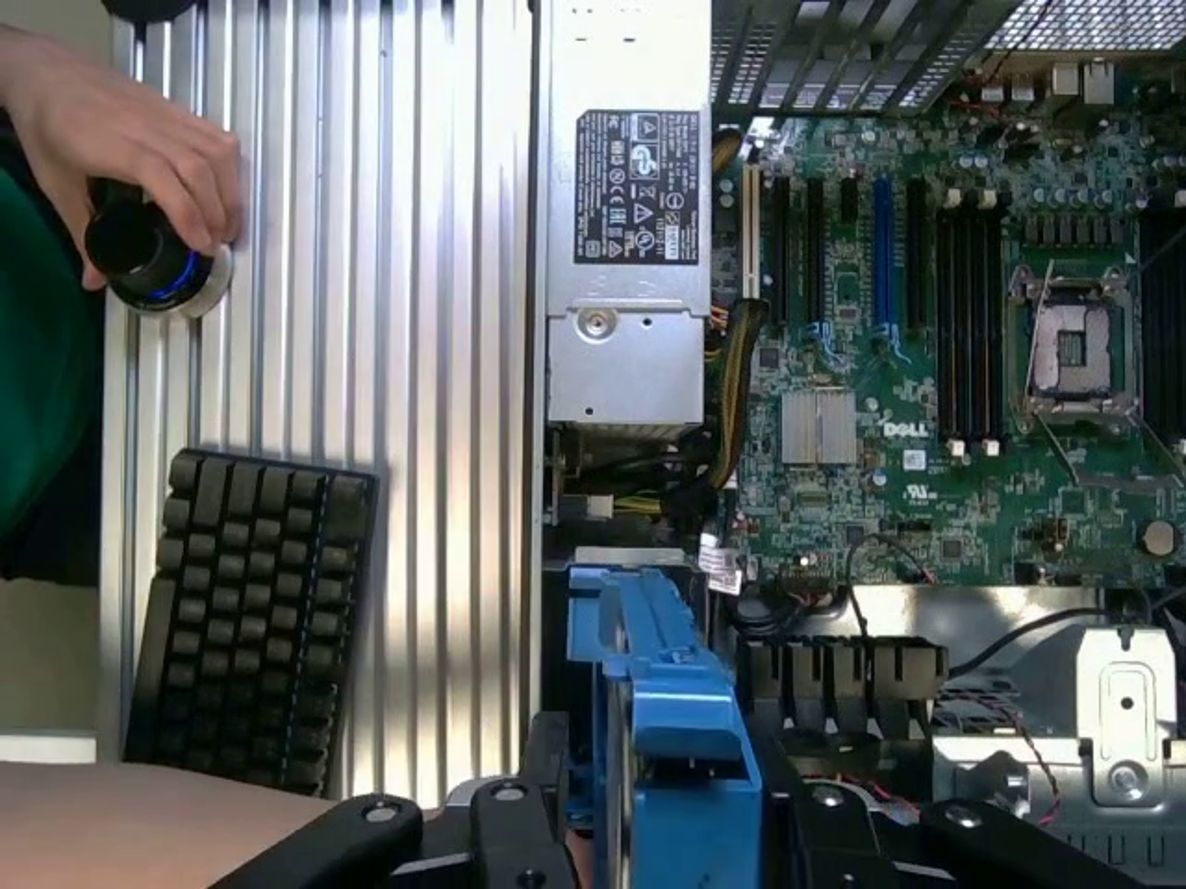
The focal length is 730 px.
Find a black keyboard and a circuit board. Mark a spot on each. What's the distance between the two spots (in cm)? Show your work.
Black keyboard: pixel (262, 550), depth ≈ 42.2 cm
Circuit board: pixel (1044, 495), depth ≈ 43.0 cm
Gap across the image ≈ 46.2 cm
Depth gap = 43.0 - 42.2 = 0.8 cm
Total distance = √(gap across the image² + depth gap²) = √(46.2² + 0.8²) = 46.2 cm
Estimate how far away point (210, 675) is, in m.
0.42
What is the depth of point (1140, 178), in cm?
43.6
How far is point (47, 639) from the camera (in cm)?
69.1
